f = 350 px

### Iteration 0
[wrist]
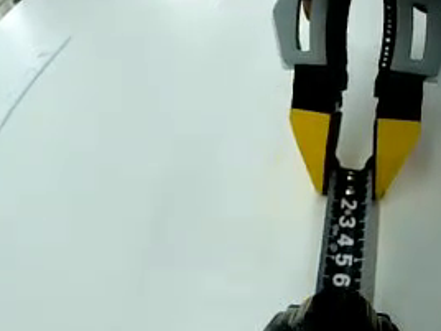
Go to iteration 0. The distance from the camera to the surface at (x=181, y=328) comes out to 16 cm.

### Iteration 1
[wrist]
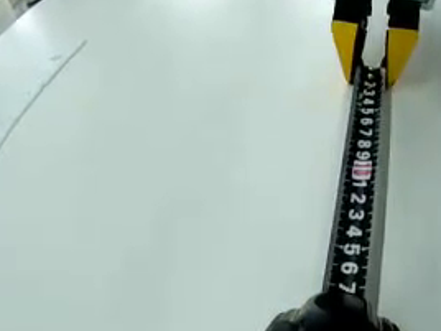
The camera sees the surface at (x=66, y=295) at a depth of 20 cm.
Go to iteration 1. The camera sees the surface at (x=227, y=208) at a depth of 21 cm.
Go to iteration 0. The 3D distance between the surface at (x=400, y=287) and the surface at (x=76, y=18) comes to 58 cm.
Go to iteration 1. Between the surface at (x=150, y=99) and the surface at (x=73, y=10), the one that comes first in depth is the surface at (x=150, y=99).
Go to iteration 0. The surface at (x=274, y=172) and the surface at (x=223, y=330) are 10 cm apart.
